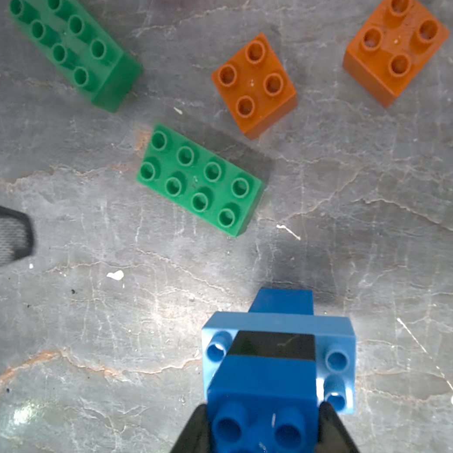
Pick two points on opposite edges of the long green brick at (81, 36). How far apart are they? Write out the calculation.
Actual size ≈ 3.0 cm
Edge pixels: (54, 64), (96, 22)
Size in the image = √((96 - 54)² + (64 - 22)²) = 59 px
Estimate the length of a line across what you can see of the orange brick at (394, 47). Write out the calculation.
Actual size ≈ 3.1 cm
Edge pixels: (365, 23), (420, 70)
Size in the image = √((420 - 365)² + (70 - 23)²) = 72 px
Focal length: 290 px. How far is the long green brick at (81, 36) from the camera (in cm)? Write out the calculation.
Depth = focal length × actual size / size in the image = 290 × 3.0 / 59 = 14.7 cm
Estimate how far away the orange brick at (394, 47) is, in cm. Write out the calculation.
Depth = focal length × actual size / size in the image = 290 × 3.1 / 72 = 12.5 cm
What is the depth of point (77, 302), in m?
0.200
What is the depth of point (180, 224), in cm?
18.0
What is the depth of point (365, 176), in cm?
15.8
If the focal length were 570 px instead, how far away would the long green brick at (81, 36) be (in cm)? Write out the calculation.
Depth = focal length × actual size / size in the image = 570 × 3.0 / 59 = 29.0 cm
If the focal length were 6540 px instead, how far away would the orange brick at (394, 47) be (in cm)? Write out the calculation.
Depth = focal length × actual size / size in the image = 6540 × 3.1 / 72 = 281.6 cm
